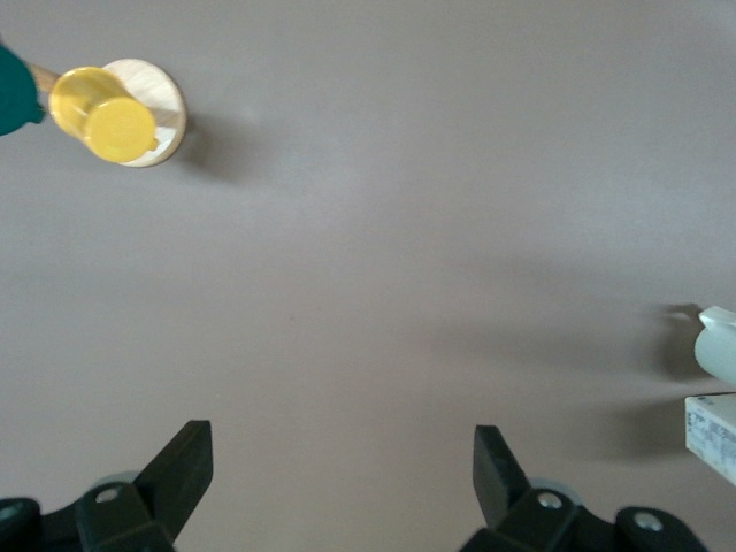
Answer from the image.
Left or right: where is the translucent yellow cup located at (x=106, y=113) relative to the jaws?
For the translucent yellow cup located at (x=106, y=113), it's left.
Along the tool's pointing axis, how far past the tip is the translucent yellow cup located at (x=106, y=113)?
About 26.3 centimeters, forward only.
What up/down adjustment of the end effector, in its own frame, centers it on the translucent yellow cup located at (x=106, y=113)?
The up/down move of the end effector in its own frame that lines it up with the translucent yellow cup located at (x=106, y=113) is 19.5 centimeters up.
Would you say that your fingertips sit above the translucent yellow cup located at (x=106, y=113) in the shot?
No.
